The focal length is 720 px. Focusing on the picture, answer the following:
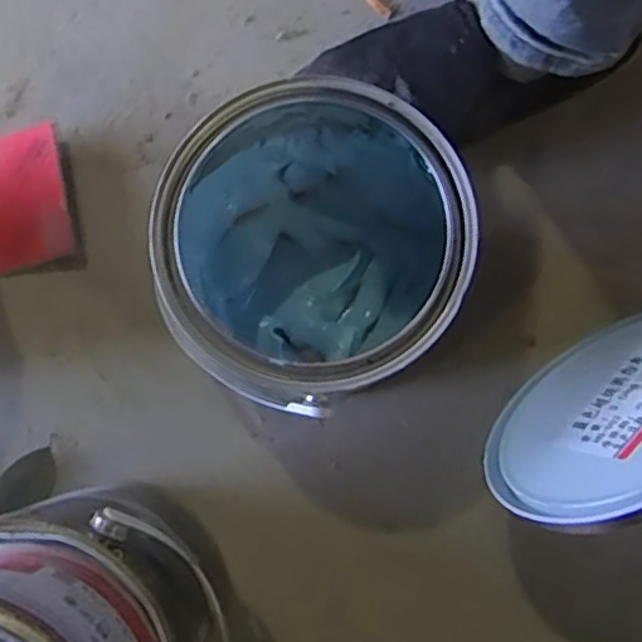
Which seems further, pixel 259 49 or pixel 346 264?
pixel 259 49

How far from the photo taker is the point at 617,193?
0.49 metres

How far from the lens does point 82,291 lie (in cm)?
49.1

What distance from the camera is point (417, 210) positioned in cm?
43.2

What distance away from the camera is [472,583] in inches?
18.31

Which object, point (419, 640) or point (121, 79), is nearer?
point (419, 640)

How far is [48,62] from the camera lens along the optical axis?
51.9 centimetres

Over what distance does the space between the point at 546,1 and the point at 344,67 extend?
15.7cm

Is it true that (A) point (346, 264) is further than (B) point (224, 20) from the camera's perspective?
No

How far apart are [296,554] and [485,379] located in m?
0.17

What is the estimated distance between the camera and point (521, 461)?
36.5cm

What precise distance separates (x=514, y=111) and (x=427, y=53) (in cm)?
7.5

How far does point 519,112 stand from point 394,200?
11.9cm

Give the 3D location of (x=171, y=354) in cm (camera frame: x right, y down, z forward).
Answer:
(-10.0, 2.1, 48.5)

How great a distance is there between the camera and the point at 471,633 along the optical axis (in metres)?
0.47

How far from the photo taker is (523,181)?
49.2 centimetres

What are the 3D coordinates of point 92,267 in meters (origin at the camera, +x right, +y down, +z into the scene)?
(-0.158, -0.038, 0.492)

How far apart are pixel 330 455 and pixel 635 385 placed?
0.20 metres

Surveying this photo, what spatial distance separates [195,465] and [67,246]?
0.17 meters

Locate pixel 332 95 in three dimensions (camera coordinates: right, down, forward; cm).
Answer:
(0.6, -11.7, 35.9)

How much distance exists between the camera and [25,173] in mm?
489
